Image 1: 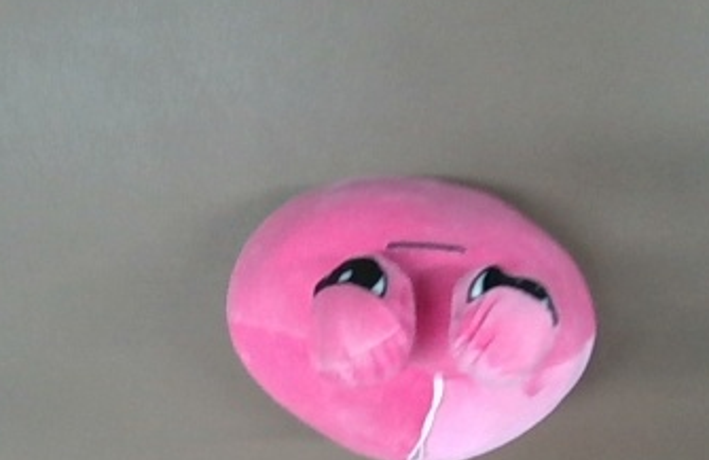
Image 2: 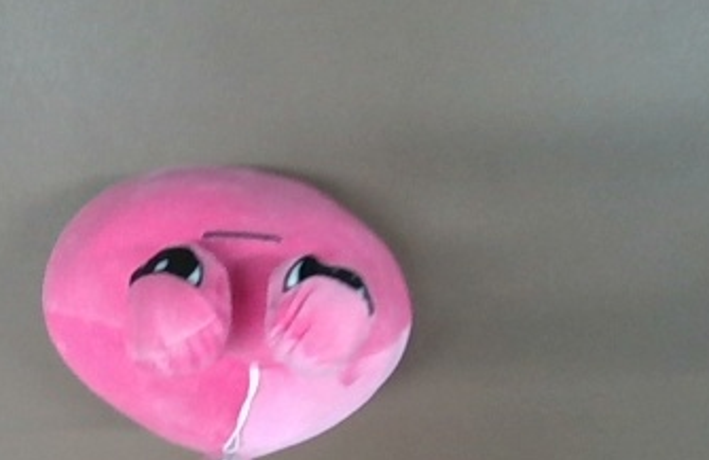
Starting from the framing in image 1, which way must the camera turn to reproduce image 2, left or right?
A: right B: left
A: right
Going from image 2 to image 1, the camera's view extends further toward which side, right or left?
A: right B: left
B: left
